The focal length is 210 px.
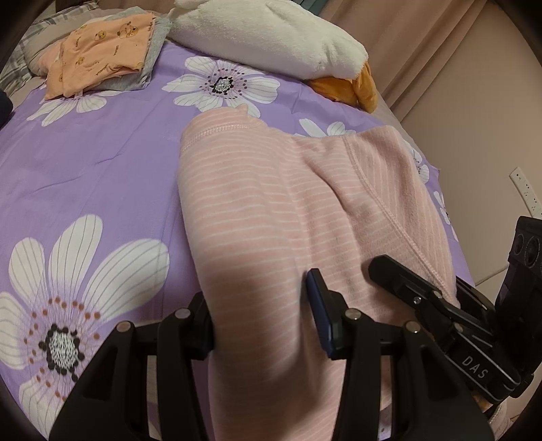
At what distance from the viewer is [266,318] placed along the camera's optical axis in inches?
3.26

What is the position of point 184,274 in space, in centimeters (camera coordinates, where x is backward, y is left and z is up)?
(-16.4, 7.5, -4.4)

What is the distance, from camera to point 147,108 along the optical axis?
10.44 inches

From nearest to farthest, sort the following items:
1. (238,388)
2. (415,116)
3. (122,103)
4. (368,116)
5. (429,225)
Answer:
(238,388) < (429,225) < (122,103) < (368,116) < (415,116)

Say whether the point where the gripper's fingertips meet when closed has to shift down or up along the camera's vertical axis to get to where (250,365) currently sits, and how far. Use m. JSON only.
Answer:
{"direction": "down", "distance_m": 0.027}

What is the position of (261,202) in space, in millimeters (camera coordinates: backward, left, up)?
(-108, 5, 11)

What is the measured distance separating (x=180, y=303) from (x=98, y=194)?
0.482 feet

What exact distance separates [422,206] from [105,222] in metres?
0.268

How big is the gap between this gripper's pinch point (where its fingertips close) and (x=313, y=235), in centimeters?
3.8

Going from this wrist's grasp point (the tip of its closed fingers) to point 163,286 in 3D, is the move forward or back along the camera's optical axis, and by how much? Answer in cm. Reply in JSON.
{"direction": "forward", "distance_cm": 2.0}

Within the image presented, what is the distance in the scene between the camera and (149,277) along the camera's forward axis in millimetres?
149

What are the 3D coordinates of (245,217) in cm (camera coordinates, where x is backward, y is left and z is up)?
(-9.9, 1.3, 0.2)

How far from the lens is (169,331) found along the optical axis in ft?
0.206

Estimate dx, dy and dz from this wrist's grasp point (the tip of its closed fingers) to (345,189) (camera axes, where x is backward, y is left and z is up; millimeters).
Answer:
(-12, -53, 59)

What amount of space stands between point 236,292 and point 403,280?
9.3 centimetres

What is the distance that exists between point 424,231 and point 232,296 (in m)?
0.124

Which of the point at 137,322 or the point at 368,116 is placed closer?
the point at 137,322

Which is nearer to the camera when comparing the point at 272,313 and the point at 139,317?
the point at 272,313

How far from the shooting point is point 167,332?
0.062 m

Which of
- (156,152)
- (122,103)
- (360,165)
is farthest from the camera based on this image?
(122,103)

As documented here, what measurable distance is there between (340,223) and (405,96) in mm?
1542

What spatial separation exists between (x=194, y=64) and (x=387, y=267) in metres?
0.500

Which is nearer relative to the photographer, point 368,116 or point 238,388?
point 238,388

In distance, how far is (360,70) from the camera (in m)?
0.344

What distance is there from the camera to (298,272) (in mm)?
109

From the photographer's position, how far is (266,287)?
88 millimetres

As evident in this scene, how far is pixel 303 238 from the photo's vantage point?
5.02 inches
